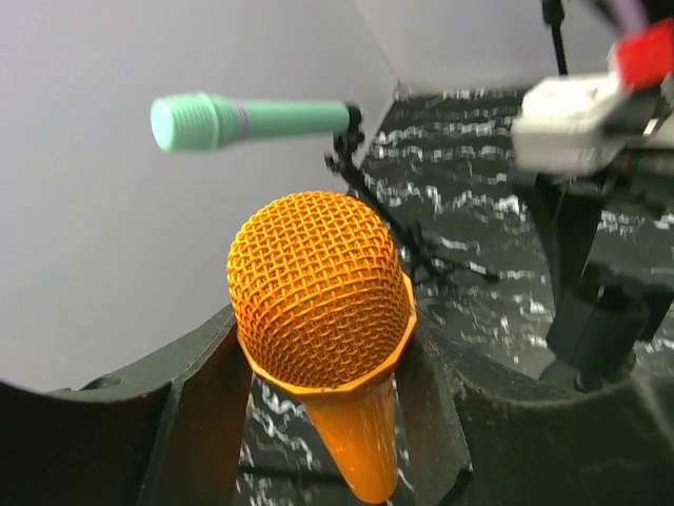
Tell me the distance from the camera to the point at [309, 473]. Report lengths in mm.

It's 640 millimetres away.

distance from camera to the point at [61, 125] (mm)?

About 529 millimetres from the camera.

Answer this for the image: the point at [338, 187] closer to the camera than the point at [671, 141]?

No.

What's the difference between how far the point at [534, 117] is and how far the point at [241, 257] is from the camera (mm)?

The point at [534, 117] sits 94 millimetres further back.

